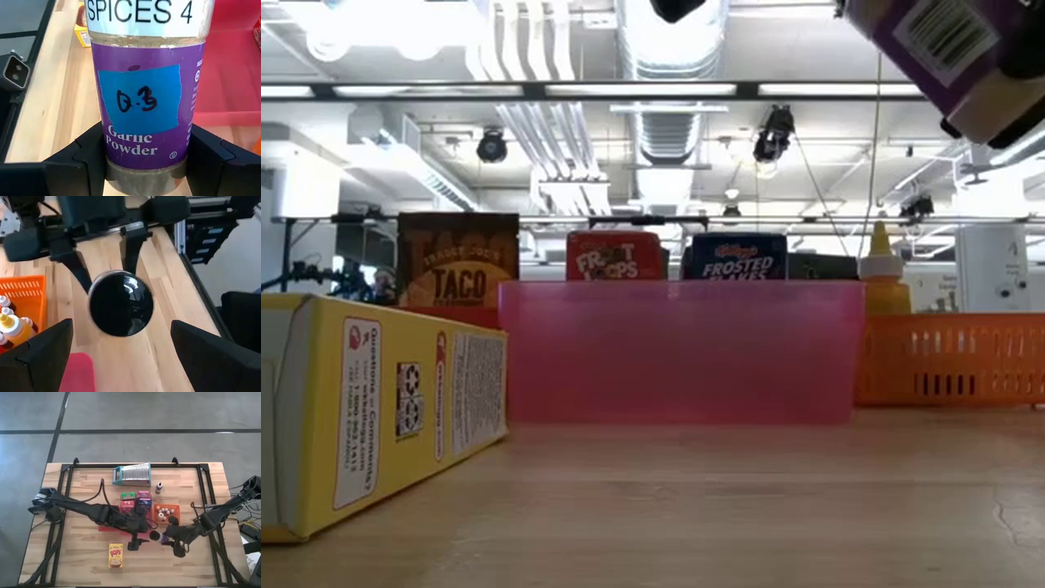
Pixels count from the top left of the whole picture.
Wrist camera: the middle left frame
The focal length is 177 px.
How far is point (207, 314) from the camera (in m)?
0.361
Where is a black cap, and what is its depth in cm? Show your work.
Position in the image: (122, 305)
Endpoints: (121, 270), (121, 336)
Apparent size = 336 - 270 = 66 px
Actual size: about 4.4 cm
Depth = focal length * actual size / apparent size = 177 * 4.4 / 66 = 11.8 cm
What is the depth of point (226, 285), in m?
1.349
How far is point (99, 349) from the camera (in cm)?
32.0
